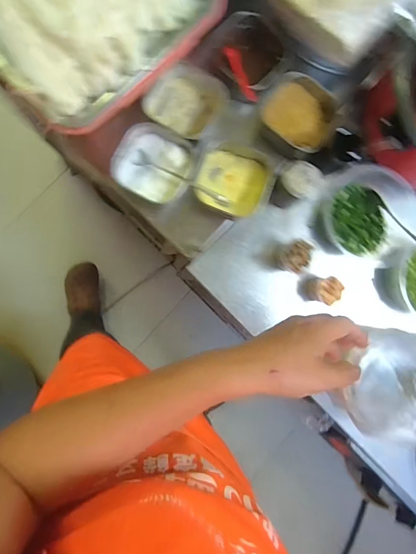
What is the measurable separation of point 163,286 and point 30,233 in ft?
1.671

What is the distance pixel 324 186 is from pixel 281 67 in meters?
0.195

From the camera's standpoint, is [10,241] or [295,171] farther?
[10,241]

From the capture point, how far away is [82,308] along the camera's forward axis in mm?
1206

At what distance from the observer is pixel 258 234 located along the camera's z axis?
59.5 centimetres

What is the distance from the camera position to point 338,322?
1.136ft

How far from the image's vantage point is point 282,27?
0.524 metres

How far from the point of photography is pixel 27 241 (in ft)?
4.317

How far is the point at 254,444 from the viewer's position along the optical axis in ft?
4.439

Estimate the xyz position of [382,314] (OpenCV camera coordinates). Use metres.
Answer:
(0.317, 0.067, 0.685)

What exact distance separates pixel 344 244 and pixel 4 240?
3.911 ft

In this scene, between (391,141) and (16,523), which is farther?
(391,141)

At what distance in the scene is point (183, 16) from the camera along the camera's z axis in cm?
47.9

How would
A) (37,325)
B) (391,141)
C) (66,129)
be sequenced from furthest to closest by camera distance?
(37,325) → (391,141) → (66,129)

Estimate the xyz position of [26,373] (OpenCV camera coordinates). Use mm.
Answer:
(-512, 272, 1068)

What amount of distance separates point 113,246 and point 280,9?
3.102 feet

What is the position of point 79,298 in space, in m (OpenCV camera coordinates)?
(-0.416, 0.069, 1.210)

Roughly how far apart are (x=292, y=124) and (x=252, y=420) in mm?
1086

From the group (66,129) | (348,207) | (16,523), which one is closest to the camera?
(16,523)

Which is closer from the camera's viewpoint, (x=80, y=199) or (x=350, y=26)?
(x=350, y=26)

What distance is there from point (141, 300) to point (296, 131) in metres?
0.920

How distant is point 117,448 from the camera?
298 millimetres

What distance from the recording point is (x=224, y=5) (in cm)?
47.7
